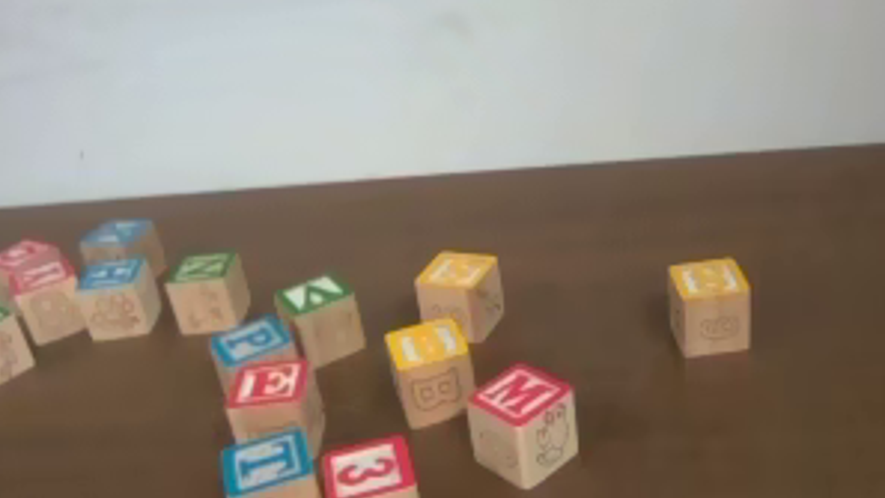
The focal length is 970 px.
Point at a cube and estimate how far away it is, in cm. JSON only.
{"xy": [707, 290], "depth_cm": 42.0}
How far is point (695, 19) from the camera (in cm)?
57.6
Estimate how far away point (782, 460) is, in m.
0.367
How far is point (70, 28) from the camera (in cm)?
60.1
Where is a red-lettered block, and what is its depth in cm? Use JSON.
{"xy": [522, 415], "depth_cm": 35.7}
